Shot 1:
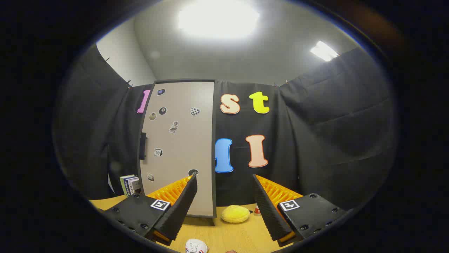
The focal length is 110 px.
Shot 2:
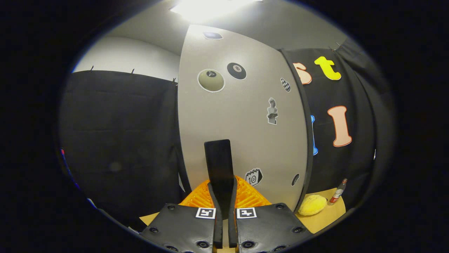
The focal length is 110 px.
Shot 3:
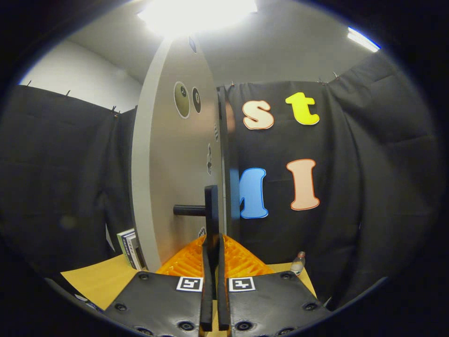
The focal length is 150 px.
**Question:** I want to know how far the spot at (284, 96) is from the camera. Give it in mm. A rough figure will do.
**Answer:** 889 millimeters

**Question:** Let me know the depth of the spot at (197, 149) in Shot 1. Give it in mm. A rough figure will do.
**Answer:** 538 millimeters

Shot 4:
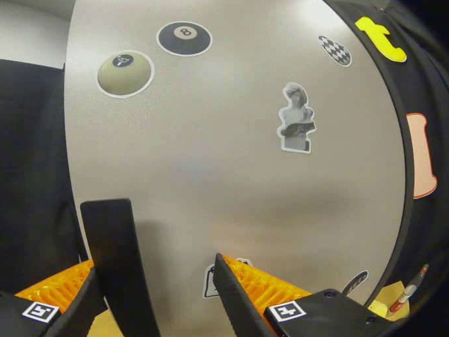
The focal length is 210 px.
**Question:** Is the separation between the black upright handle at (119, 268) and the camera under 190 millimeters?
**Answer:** yes

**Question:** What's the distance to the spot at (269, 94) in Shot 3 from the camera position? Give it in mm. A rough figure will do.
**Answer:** 915 millimeters

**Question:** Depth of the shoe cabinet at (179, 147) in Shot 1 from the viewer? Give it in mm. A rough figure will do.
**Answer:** 526 millimeters

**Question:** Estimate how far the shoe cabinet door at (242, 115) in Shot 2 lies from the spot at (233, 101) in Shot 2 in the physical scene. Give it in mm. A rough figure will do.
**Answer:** 33 millimeters

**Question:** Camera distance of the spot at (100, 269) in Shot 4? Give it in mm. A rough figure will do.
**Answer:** 102 millimeters

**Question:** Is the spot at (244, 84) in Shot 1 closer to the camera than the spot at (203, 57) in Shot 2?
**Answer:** no

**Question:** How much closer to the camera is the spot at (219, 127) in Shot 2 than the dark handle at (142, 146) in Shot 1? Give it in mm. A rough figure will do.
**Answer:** 300 millimeters

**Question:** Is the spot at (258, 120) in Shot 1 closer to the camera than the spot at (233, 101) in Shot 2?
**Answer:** no

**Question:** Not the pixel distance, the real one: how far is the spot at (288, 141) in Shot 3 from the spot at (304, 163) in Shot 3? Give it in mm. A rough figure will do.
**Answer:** 177 millimeters

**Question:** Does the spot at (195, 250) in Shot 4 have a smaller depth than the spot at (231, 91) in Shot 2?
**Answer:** yes

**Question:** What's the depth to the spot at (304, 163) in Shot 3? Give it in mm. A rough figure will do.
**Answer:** 812 millimeters

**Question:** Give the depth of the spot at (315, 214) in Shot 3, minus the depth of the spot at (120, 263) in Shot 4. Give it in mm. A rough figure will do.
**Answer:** 655 millimeters

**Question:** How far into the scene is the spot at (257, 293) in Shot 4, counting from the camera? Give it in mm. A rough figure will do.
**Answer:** 100 millimeters

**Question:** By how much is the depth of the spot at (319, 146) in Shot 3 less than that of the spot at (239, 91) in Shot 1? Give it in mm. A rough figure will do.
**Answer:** 429 millimeters

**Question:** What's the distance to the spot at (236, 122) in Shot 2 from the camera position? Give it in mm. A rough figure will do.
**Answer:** 192 millimeters

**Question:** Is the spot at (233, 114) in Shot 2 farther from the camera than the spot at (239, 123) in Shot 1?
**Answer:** no

